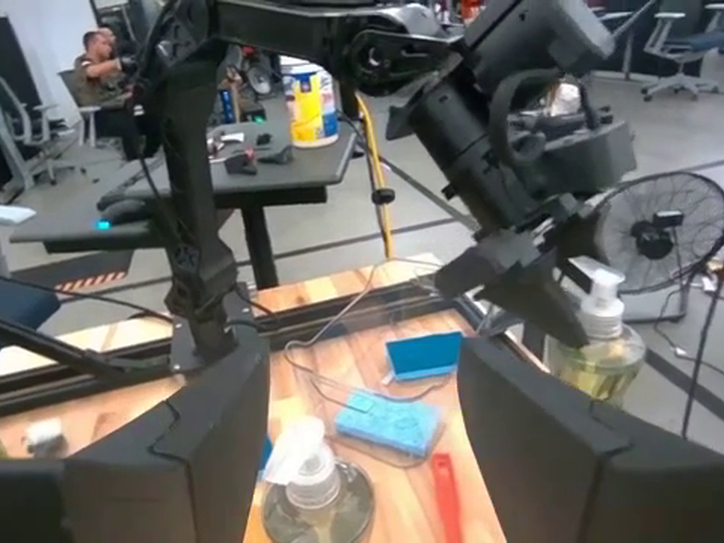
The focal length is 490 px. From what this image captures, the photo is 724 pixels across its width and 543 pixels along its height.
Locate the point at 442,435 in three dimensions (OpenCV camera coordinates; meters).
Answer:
(0.087, 0.180, 0.543)

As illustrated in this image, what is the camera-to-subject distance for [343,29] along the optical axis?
355 millimetres

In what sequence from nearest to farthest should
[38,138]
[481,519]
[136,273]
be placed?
[481,519] → [136,273] → [38,138]

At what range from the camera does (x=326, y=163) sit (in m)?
0.997

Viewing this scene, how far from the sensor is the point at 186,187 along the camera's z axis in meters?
0.542

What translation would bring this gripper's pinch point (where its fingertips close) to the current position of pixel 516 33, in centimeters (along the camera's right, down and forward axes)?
(9.2, -16.4, 19.5)

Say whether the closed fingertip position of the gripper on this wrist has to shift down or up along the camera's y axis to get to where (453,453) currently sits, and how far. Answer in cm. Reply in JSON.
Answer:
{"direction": "down", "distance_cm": 17.2}

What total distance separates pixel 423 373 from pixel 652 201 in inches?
65.25

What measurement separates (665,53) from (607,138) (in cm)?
587.2

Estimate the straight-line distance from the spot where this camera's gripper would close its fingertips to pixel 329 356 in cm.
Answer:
57.9

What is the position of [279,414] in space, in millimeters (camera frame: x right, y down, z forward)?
(-101, 174, 588)

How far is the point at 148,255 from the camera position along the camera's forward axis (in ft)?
9.892

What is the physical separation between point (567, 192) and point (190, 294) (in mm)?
457

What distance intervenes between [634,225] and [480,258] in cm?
192.6

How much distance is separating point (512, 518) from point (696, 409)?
191.1cm

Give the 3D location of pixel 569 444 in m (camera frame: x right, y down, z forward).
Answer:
(0.029, 0.024, 0.070)

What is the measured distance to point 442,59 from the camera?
1.084 ft

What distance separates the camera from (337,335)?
28.30 inches

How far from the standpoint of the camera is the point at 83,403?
2.052 ft

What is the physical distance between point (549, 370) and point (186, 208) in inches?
16.40

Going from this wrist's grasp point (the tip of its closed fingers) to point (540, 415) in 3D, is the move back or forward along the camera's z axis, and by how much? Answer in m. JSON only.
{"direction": "back", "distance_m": 0.033}

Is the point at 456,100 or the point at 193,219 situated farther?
the point at 193,219

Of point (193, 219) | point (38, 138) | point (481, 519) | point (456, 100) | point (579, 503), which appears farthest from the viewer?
point (38, 138)

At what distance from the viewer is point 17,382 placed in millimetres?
647

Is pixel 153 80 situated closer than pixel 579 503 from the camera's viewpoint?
No

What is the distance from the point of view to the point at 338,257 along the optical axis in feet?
9.293

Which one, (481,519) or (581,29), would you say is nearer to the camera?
(581,29)
